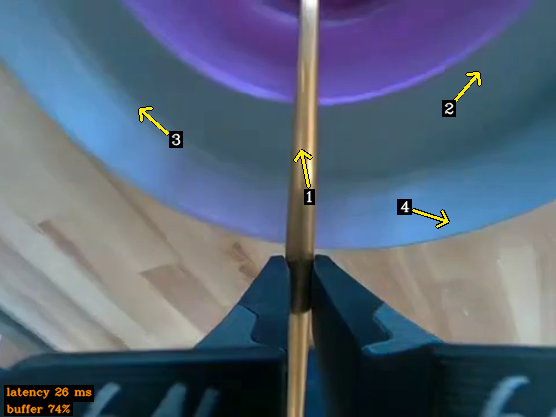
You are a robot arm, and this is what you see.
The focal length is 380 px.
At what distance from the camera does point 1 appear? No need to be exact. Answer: The depth is 4 inches.
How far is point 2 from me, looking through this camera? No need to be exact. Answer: 6 inches, roughly.
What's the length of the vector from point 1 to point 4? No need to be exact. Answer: They're about 4 inches apart.
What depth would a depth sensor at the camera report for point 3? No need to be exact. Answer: It's roughly 7 inches from the lens.
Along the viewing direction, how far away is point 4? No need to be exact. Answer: Depth: 7 inches.
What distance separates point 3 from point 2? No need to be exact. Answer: Somewhere around 6 inches.
